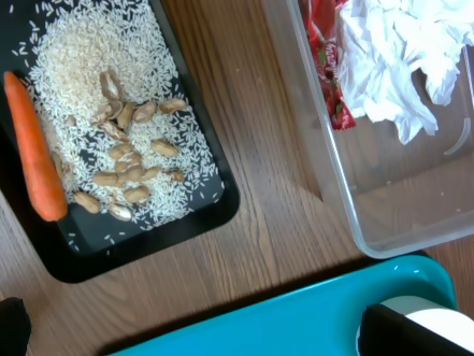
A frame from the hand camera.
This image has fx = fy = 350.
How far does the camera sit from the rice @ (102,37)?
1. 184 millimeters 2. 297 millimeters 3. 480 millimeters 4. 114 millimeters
2. 297 millimeters

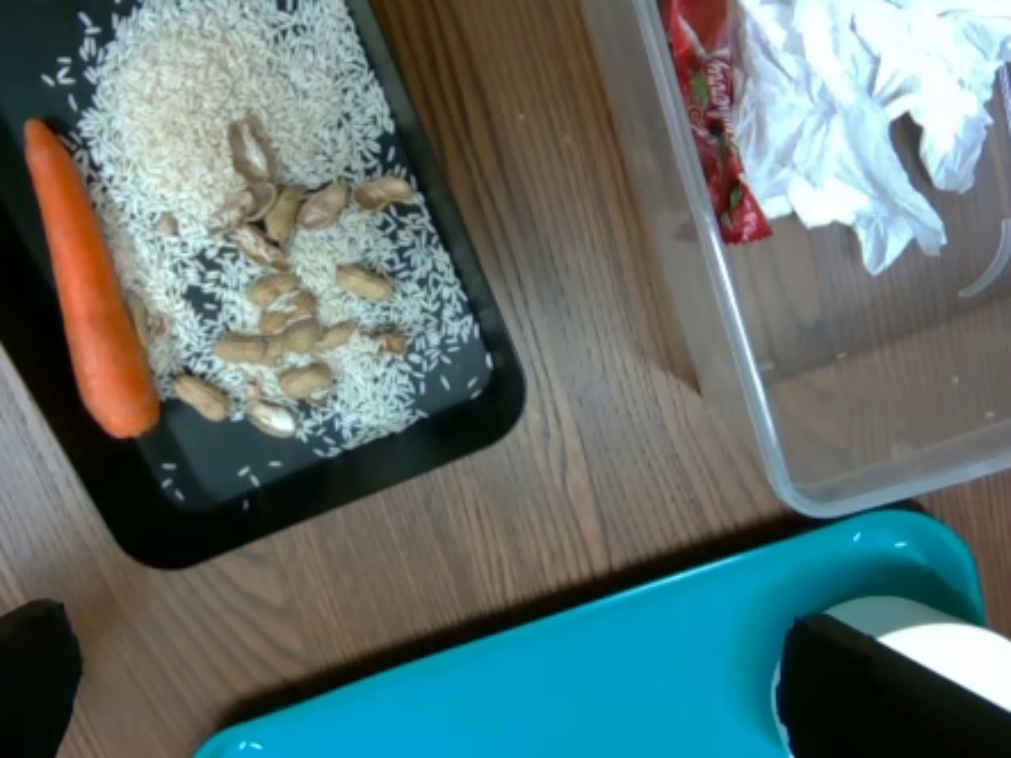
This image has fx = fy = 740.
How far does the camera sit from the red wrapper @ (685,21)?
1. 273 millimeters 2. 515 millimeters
1. 273 millimeters

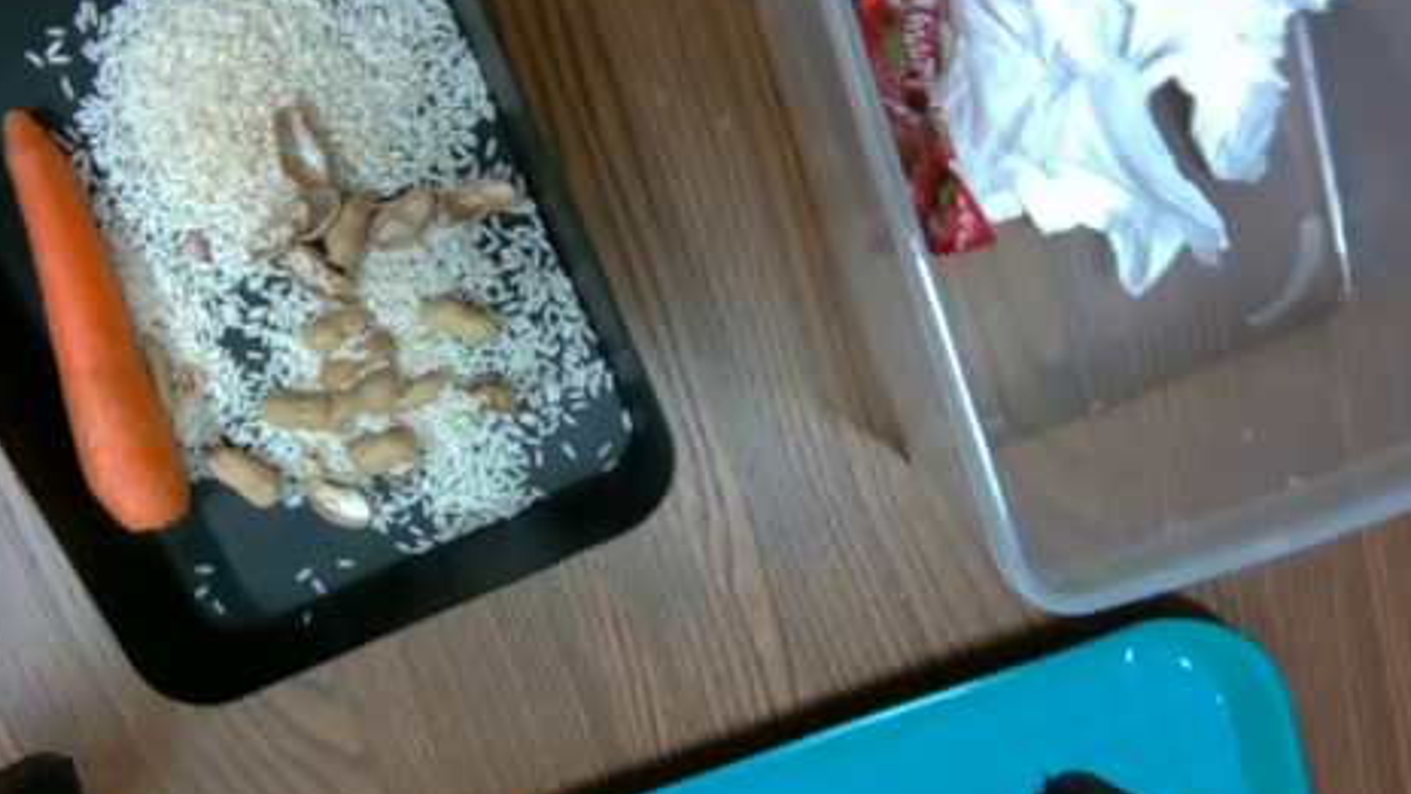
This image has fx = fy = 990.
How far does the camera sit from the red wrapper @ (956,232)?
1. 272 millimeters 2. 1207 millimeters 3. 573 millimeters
1. 272 millimeters

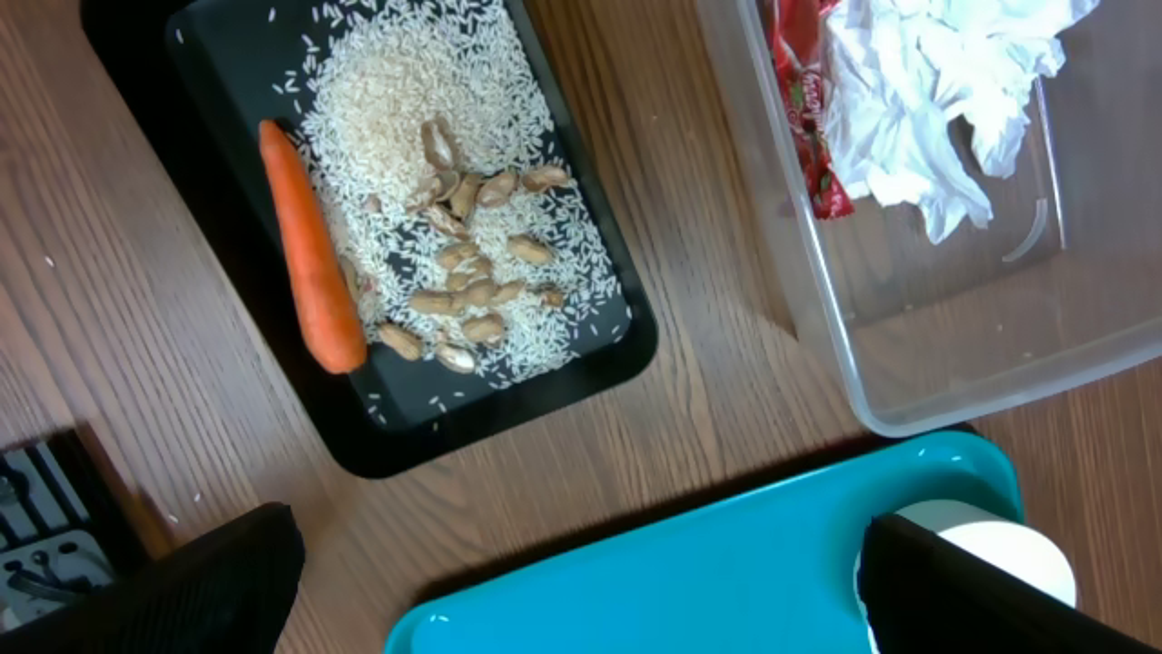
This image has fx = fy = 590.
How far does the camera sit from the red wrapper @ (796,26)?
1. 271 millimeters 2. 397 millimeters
1. 271 millimeters

